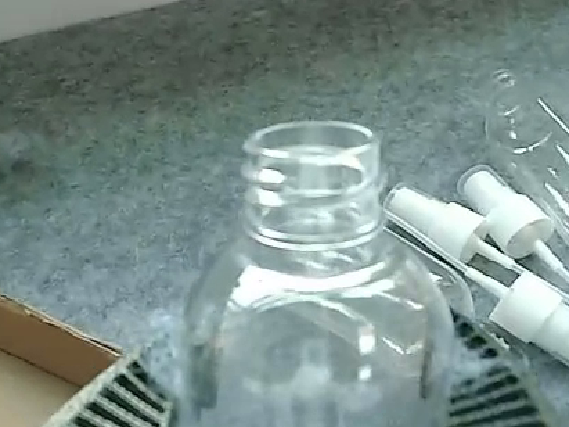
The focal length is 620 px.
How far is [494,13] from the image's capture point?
39.7cm

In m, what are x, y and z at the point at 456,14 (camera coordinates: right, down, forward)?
(0.105, -0.122, 0.397)

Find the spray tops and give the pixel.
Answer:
[528, 309]

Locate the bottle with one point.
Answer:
[313,222]

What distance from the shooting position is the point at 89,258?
278 mm

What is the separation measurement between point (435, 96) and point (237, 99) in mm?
108

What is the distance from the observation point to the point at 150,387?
0.106 m

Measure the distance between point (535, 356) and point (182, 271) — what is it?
0.146m

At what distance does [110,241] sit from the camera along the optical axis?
0.934ft

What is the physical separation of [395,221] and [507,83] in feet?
0.414

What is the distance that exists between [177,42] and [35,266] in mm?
179

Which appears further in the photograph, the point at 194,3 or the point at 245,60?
the point at 194,3

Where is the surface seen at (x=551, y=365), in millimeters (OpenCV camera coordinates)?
(99, 57, 238)

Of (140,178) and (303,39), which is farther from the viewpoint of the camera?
(303,39)

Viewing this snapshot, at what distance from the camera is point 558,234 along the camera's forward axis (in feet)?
0.917

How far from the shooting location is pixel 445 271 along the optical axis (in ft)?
0.867

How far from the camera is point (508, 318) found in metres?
0.238

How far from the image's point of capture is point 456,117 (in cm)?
33.4
